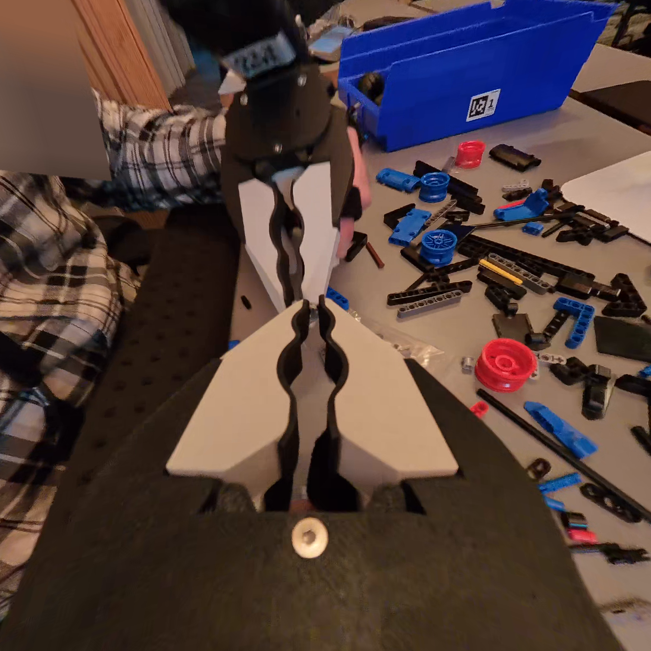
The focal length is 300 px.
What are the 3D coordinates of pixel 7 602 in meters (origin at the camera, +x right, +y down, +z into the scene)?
(-0.226, 0.196, 0.201)

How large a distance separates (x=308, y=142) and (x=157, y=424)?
0.600 feet

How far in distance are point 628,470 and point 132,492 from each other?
0.236 metres

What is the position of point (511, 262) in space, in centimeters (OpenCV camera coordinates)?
(16.0, -5.5, 26.8)

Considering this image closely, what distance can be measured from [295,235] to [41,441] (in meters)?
0.286

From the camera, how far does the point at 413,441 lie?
0.230 ft

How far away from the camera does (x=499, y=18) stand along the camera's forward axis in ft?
1.697

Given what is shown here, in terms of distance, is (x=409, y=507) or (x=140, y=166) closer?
(x=409, y=507)

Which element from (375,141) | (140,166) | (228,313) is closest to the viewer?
(228,313)

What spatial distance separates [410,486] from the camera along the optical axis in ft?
0.202

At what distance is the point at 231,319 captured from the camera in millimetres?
278

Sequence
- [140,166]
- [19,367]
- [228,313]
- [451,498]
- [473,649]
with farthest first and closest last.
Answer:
1. [140,166]
2. [228,313]
3. [19,367]
4. [451,498]
5. [473,649]

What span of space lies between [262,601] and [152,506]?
0.091 feet

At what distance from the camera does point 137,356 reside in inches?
9.34

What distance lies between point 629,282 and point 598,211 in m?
0.102

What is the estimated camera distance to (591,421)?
187mm

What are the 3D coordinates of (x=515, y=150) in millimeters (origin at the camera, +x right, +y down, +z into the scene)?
(231, -214, 381)

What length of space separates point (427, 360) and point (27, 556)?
29.7 centimetres

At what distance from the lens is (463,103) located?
416mm

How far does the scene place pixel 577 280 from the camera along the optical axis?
9.69 inches

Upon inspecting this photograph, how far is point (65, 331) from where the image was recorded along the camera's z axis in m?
0.204

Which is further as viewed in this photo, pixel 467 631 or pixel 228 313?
pixel 228 313

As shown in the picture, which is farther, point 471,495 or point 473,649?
point 471,495
